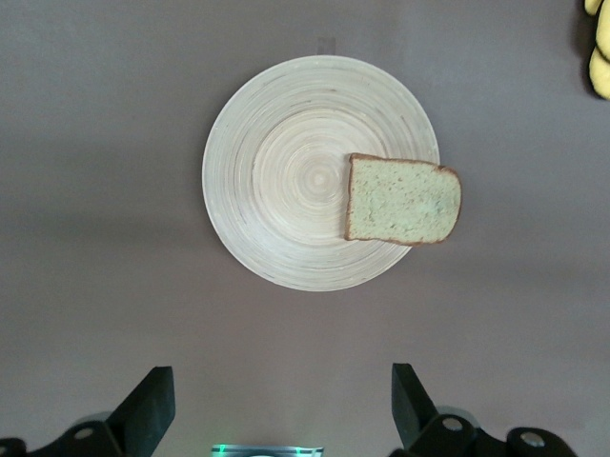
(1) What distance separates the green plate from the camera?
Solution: I can't tell, because I don't see any green plate.
(2) Locate the bread with one point.
Solution: <400, 200>
(3) Has the plate at <286, 190> got more than 0.35 m of space between it and the camera? Answer yes or no.
Solution: Yes.
(4) Checking: how far is pixel <274, 208> from my camera right now?
Solution: The camera is 0.503 m from pixel <274, 208>.
(5) Report the depth value at pixel <371, 404>.
Solution: 0.636 m, roughly.
